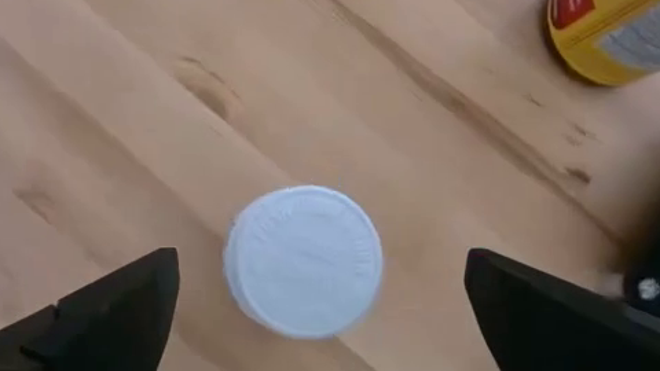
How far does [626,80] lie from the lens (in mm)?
255

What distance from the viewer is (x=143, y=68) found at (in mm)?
217

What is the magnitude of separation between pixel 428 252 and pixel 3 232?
0.206 metres

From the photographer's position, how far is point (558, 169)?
0.845 ft

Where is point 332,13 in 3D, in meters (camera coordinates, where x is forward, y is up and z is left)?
(0.243, 0.094, -0.001)

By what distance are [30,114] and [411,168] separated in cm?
19.2

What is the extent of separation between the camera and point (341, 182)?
230mm

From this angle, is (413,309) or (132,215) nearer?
(132,215)

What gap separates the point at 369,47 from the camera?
0.802ft

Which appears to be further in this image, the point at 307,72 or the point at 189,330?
the point at 307,72

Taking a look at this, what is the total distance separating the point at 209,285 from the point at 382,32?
0.531 ft

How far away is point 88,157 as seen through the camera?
205mm

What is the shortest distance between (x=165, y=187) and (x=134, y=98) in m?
0.048

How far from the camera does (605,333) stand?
0.233ft

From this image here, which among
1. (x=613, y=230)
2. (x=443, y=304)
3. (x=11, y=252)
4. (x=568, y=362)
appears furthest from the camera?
(x=613, y=230)

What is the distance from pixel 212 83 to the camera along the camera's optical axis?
223mm

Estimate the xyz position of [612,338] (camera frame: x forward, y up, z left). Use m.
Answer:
(0.070, -0.023, -0.041)

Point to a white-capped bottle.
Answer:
(305, 261)
